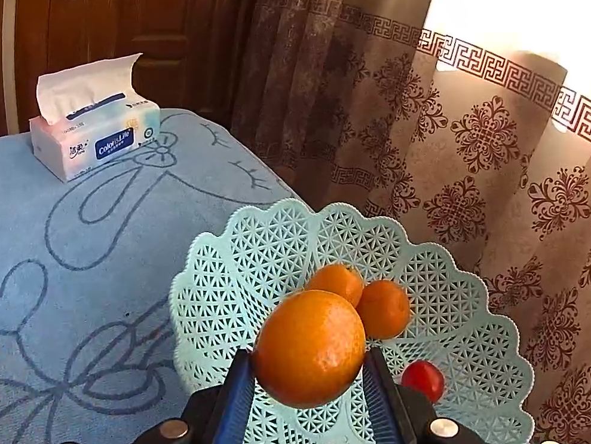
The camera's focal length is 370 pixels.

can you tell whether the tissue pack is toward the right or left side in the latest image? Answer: left
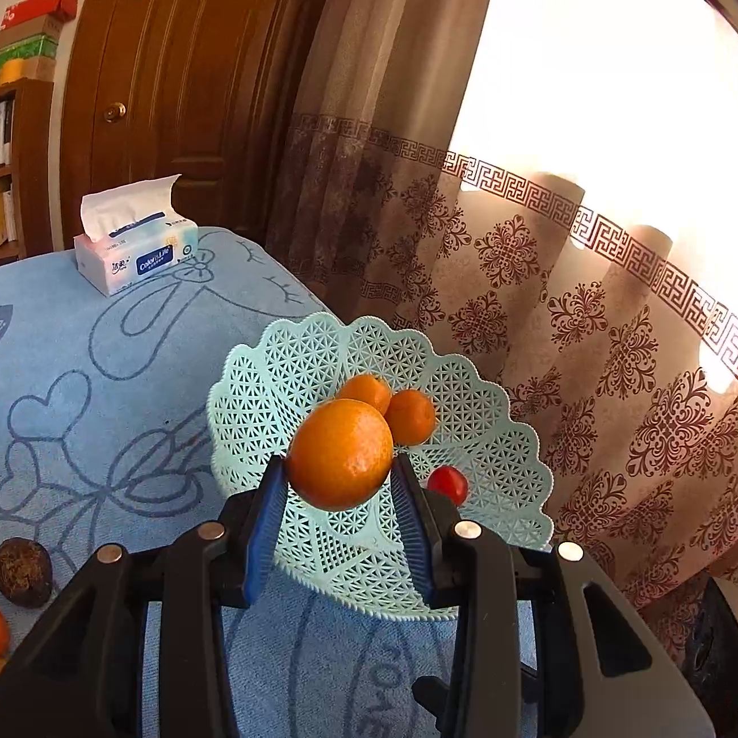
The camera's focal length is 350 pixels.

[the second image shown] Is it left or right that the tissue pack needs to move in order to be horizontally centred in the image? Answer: right
